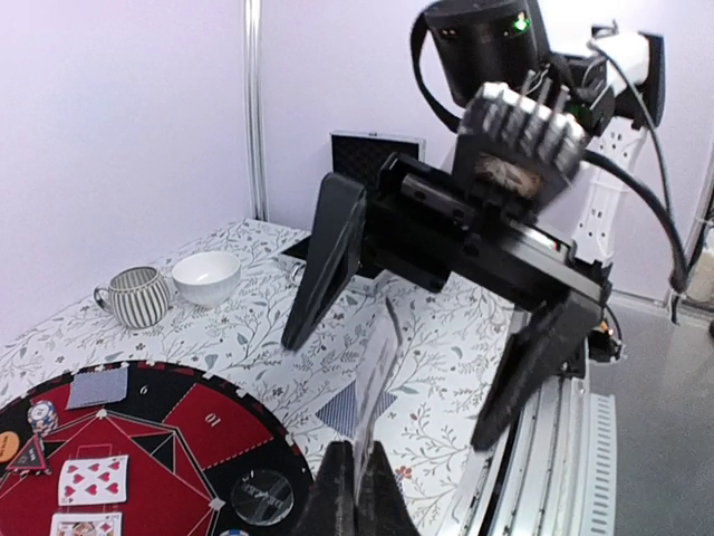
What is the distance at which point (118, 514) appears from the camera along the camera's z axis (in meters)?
0.267

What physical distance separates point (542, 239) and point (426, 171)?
0.063m

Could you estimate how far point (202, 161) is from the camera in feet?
2.678

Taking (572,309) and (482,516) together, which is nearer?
(572,309)

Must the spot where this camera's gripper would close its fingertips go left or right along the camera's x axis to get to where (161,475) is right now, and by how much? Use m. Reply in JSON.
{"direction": "left", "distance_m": 0.200}

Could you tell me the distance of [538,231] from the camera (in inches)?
6.33

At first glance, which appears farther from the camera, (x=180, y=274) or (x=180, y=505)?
(x=180, y=274)

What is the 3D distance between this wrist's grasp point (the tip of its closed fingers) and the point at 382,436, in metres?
0.328

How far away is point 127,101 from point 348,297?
566mm

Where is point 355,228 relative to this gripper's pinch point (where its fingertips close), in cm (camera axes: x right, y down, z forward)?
(0.0, -6.7, 7.8)

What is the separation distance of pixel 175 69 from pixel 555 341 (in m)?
0.831

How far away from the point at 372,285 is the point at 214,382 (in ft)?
1.024

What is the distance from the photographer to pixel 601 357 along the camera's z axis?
1.592 ft

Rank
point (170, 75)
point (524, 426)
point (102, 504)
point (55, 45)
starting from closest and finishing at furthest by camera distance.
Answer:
1. point (102, 504)
2. point (524, 426)
3. point (55, 45)
4. point (170, 75)

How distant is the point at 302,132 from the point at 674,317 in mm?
914

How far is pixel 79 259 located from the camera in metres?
0.589

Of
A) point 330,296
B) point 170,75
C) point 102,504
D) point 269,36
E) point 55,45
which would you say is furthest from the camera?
point 269,36

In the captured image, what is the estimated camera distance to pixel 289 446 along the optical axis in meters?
0.372

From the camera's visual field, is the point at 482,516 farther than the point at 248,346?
No

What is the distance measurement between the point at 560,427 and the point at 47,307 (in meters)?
0.831

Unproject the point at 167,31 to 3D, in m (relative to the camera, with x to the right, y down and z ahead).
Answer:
(-0.383, -0.476, 0.623)

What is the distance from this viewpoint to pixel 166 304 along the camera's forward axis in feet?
1.831

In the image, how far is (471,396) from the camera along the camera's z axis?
440 millimetres

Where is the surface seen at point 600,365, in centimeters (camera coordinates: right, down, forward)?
(36.8, 15.3, 47.1)

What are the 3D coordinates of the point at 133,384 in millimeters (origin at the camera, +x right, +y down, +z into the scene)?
(-291, 161, 429)

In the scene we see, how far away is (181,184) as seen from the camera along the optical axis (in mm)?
778

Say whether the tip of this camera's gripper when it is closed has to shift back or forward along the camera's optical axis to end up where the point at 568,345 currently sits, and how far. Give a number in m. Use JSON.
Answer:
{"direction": "forward", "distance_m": 0.047}
